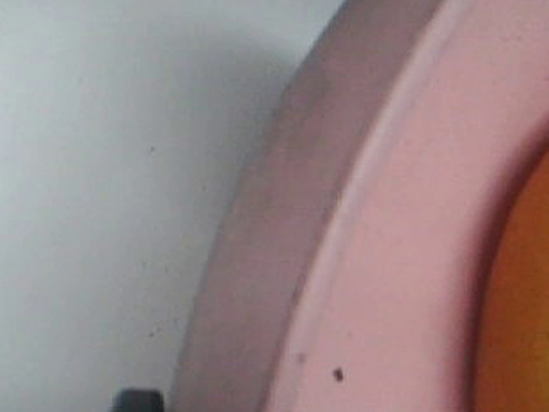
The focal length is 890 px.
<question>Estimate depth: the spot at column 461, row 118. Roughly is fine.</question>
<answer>0.14 meters</answer>
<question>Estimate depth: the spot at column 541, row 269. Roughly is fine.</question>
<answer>0.15 meters</answer>
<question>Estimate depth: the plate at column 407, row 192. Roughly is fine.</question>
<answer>0.14 meters</answer>
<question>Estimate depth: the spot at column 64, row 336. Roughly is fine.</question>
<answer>0.20 meters</answer>
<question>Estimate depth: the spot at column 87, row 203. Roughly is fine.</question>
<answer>0.21 meters</answer>
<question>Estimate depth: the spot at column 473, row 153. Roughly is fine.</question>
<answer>0.14 meters</answer>
